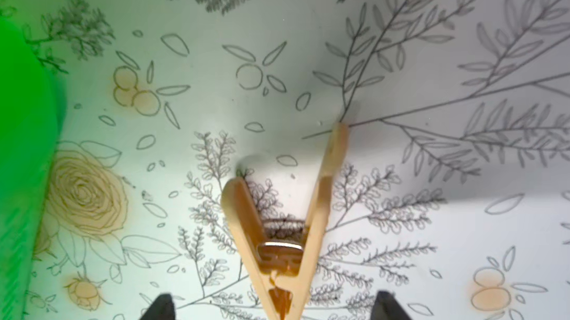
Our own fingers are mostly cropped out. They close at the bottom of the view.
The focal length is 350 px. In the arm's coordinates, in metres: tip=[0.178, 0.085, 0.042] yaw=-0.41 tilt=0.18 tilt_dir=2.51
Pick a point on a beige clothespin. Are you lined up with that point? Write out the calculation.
Beige clothespin: pixel (281, 263)
Going straight down, the gripper lands at: (289, 222)
Gap right in the picture: about -0.001 m
Gap up in the picture: about -0.009 m
Picture right, in the arm's axes = (cos(yaw), sin(yaw)) = (cos(-0.41), sin(-0.41)) = (0.917, -0.399)
Picture up, in the arm's axes = (-sin(yaw), cos(yaw)) = (0.399, 0.917)
Move = gap right * picture right + gap up * picture up = -0.001 * (0.917, -0.399) + (-0.009) * (0.399, 0.917) = (-0.005, -0.008) m
Target = tip + move = (0.178, 0.085) + (-0.005, -0.008) = (0.173, 0.077) m
Distance to move = sqrt((-0.005)^2 + (-0.008)^2) = 0.009 m
Lined up (within 0.02 m)? 0.009 < 0.02, so yes
